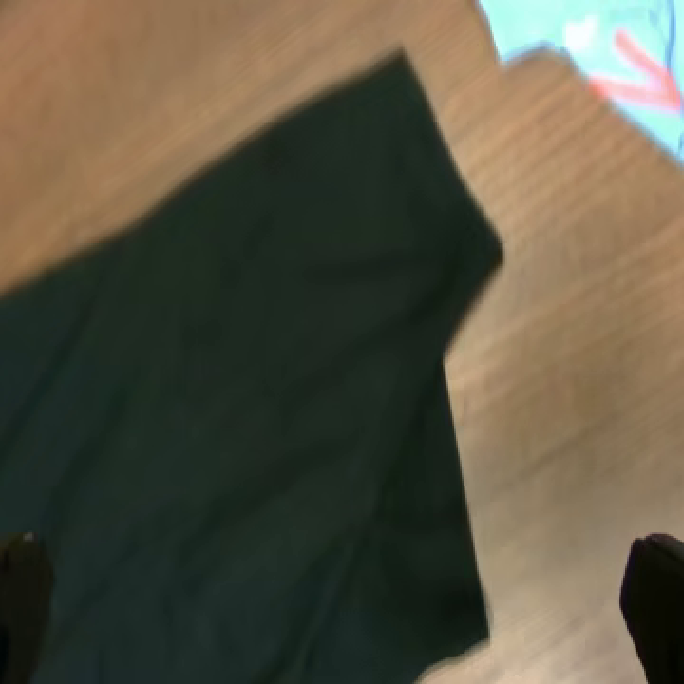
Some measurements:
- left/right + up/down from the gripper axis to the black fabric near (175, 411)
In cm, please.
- left: 10.6 cm; down: 13.7 cm
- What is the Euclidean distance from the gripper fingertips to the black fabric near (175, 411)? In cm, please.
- 32.1 cm
